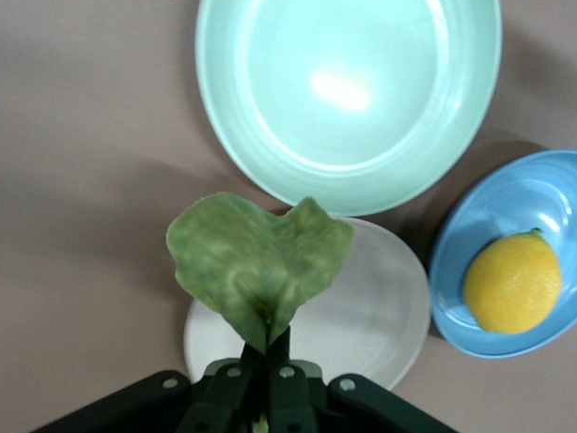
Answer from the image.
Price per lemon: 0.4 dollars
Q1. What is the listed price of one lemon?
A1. 0.4 dollars

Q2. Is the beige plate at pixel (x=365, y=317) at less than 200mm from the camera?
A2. No.

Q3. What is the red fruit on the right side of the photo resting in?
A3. The fruit on the right is yellow, not red, and it is resting in a shallow round dish.

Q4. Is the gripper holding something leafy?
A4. Yes, it is.

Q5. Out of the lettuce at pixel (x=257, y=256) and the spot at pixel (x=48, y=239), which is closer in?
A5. Of the lettuce at pixel (x=257, y=256) and the spot at pixel (x=48, y=239), the camera is closer to the lettuce at pixel (x=257, y=256).

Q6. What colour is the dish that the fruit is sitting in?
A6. The dish holding the fruit is blue.

